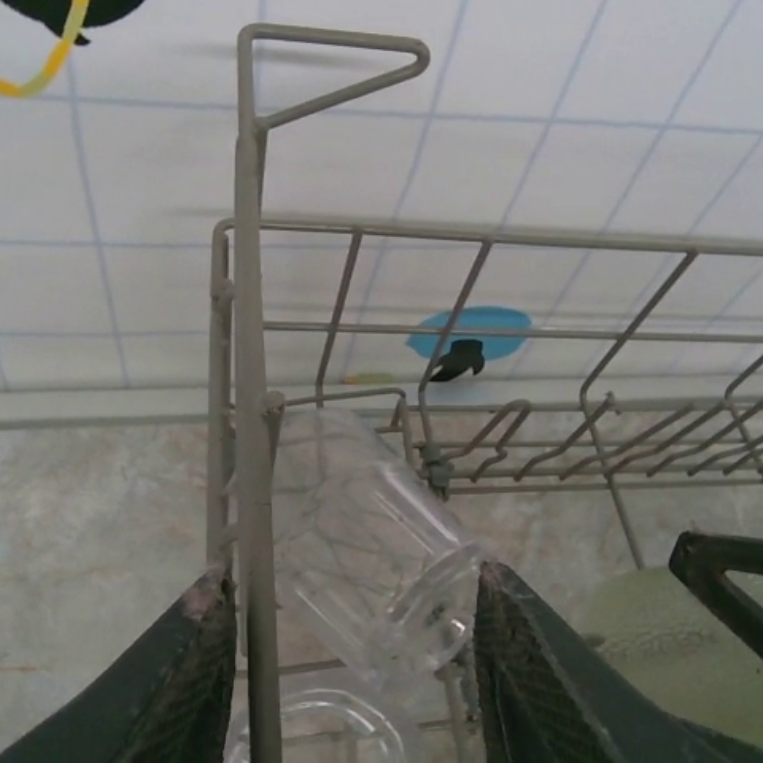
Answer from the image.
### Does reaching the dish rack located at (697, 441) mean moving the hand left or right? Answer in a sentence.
To center on the dish rack, the arm must translate right.

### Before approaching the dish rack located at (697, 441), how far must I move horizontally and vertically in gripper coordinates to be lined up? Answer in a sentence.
In gripper coordinates, pointing the fingers straight at the dish rack located at (697, 441) calls for a shift of 25.0 cm to the right and 16.9 cm down.

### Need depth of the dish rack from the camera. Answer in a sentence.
The scene depth at the dish rack is 44.8 cm.

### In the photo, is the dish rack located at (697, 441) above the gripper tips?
Yes.

